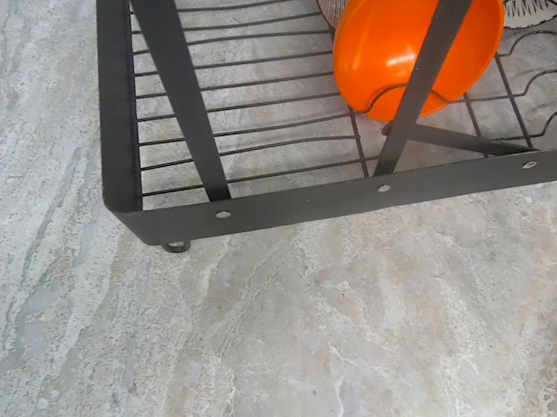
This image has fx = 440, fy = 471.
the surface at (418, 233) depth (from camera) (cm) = 31
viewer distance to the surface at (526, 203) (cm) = 31
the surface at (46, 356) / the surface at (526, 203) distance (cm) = 34
